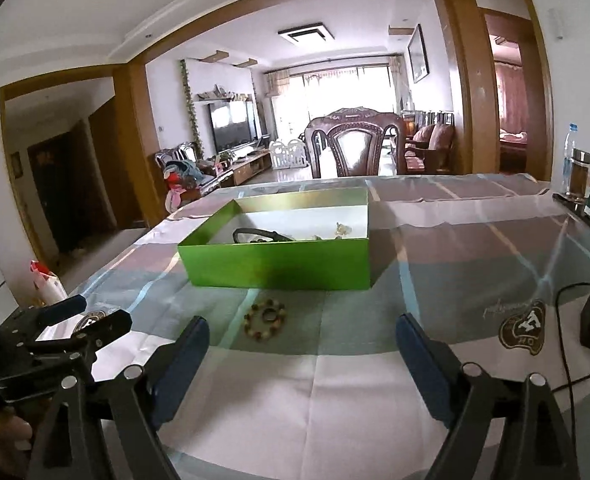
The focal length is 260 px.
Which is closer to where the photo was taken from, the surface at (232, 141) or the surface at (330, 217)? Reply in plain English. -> It looks like the surface at (330, 217) is nearer.
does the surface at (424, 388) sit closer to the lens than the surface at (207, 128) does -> yes
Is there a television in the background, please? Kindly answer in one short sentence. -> Yes, there is a television in the background on the left.
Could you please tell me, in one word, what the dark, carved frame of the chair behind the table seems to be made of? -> Wood
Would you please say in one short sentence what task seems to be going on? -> It seems that two grippers are about to move a beaded bracelet into or out of an open box.
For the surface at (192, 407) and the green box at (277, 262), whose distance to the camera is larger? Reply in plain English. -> The green box at (277, 262) is the more distant one.
